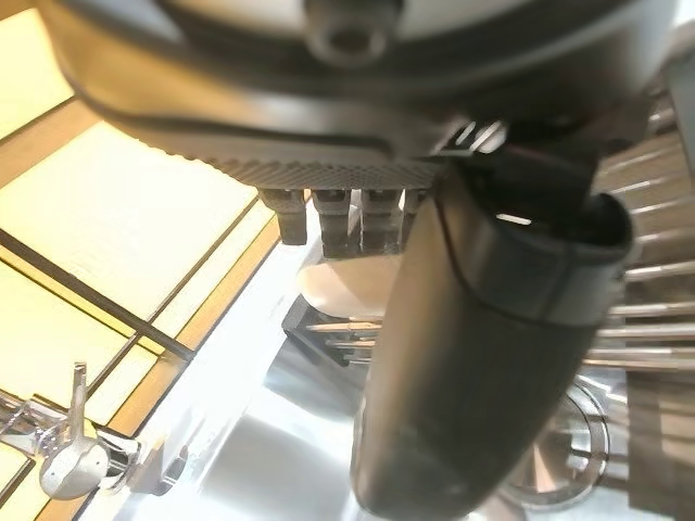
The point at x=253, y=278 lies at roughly 17.8 inches from the camera.
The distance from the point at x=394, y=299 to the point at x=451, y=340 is 0.6 inches.
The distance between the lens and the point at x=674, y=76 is 7.9 inches.
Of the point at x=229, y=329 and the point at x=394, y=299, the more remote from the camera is the point at x=229, y=329.
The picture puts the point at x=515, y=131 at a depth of 2.2 inches.
